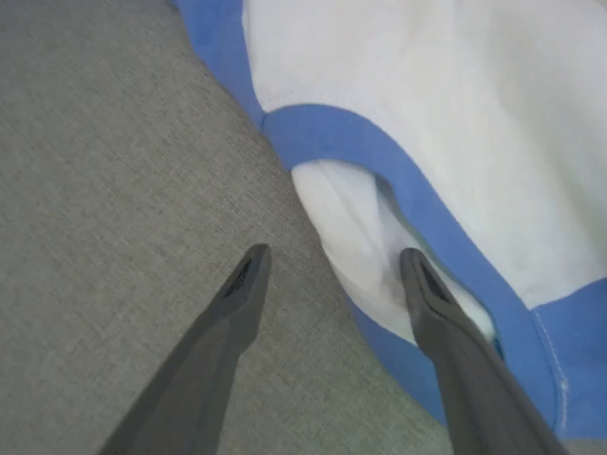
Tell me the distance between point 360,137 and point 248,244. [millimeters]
Best guess: 54 millimeters.
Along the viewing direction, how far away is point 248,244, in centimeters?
12.0 centimeters.
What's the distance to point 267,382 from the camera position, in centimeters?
About 11.3 centimeters.
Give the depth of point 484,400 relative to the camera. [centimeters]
6.0 centimeters.
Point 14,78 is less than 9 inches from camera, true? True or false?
true
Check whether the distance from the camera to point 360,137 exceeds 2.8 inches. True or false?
true
